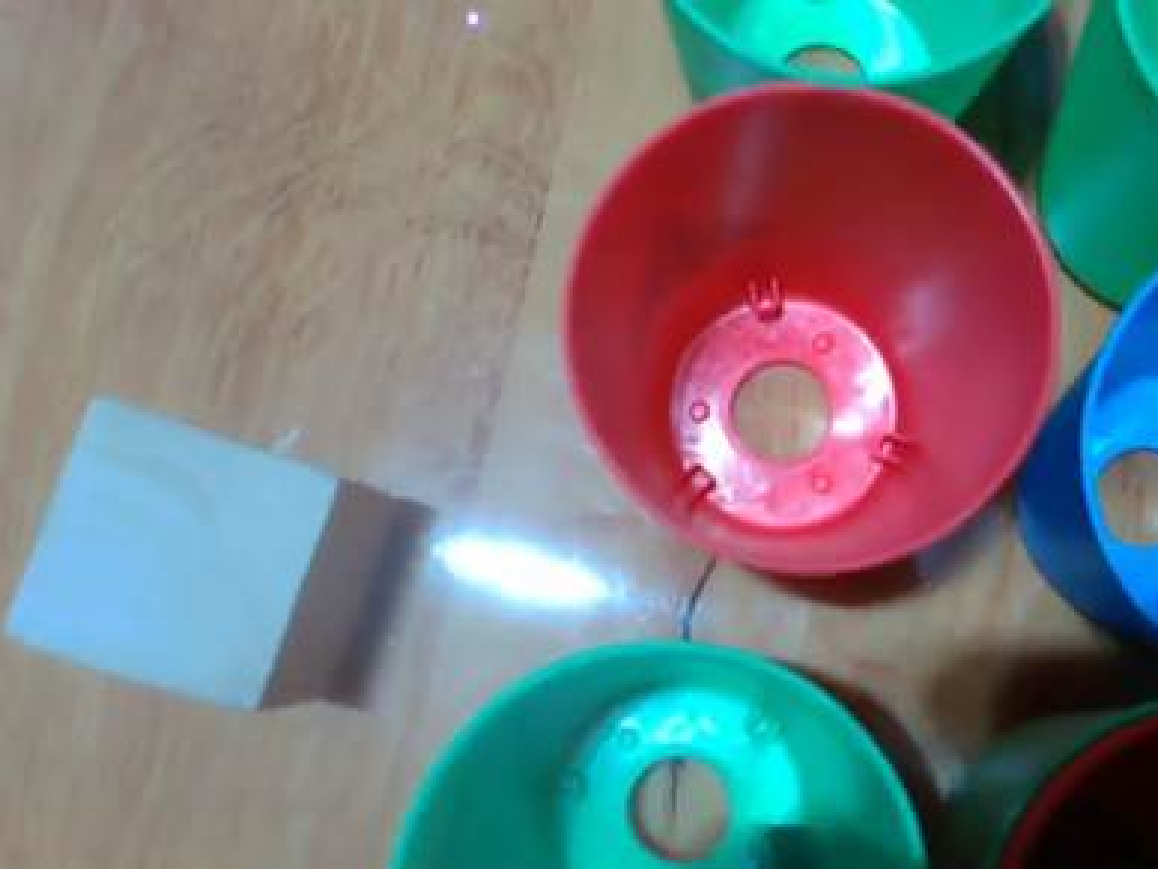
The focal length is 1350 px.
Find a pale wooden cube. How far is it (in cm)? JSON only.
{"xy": [210, 547], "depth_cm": 24.6}
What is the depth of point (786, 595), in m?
0.297
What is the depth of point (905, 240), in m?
0.249
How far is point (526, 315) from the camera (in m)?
0.301
